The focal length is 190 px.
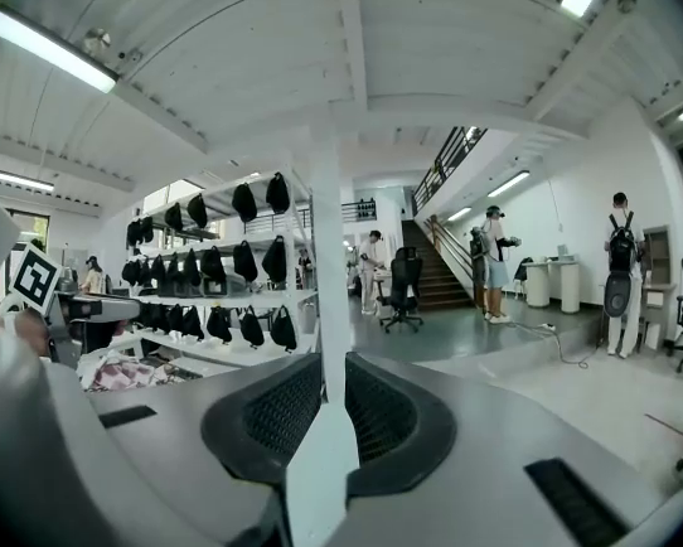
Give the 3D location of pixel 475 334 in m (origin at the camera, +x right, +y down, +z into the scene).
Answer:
(1.601, 0.752, 1.987)

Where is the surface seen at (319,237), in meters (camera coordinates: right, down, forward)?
(-0.182, -0.294, 1.543)

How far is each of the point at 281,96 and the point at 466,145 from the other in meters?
3.467

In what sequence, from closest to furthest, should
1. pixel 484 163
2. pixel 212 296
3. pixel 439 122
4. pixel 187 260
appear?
pixel 187 260 < pixel 212 296 < pixel 439 122 < pixel 484 163

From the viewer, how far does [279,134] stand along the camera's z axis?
5.212ft

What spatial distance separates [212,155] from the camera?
1705 millimetres

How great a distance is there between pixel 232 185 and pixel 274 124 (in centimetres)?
102.2

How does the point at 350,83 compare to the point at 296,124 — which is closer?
the point at 350,83

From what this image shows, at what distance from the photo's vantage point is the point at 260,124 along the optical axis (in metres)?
1.600

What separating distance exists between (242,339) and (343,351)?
883mm

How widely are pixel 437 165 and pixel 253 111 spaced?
14.277 ft

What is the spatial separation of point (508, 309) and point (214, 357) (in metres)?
3.965

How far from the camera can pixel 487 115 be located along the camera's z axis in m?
1.300

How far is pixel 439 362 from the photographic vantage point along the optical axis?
5.123 feet

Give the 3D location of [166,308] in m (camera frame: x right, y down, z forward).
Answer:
(-1.454, 0.315, 1.259)

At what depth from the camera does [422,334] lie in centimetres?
225.7

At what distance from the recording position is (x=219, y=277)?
45.67 inches

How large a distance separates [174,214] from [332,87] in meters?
1.771

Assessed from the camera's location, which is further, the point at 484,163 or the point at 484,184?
the point at 484,184

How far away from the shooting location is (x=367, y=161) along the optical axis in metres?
5.437

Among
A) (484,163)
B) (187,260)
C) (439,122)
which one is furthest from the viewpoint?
(484,163)

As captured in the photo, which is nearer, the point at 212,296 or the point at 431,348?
the point at 212,296

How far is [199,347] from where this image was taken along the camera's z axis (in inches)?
50.67
